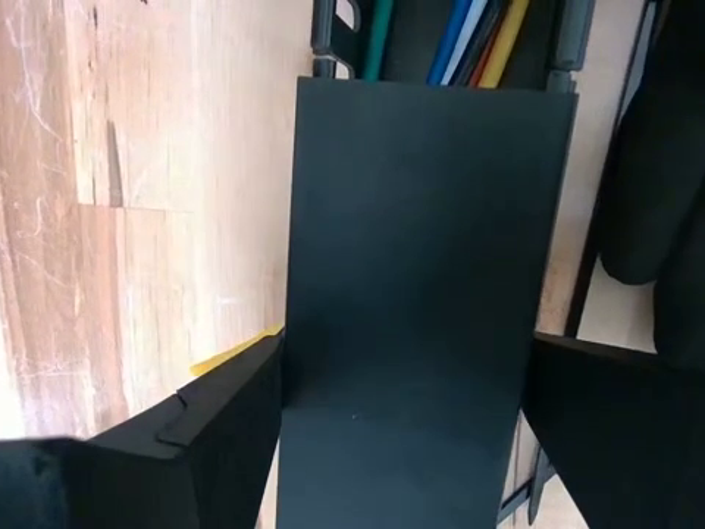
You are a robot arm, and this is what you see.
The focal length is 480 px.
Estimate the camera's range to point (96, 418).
It's roughly 18 centimetres from the lens.
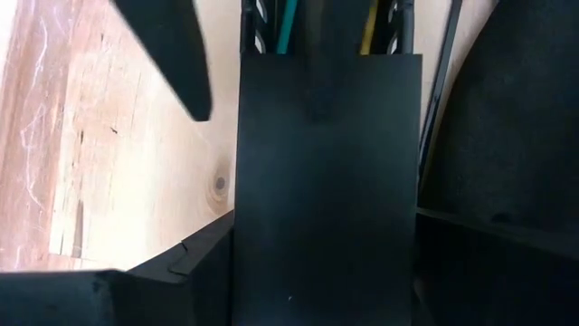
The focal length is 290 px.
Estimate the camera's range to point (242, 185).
It's roughly 8 centimetres from the lens.
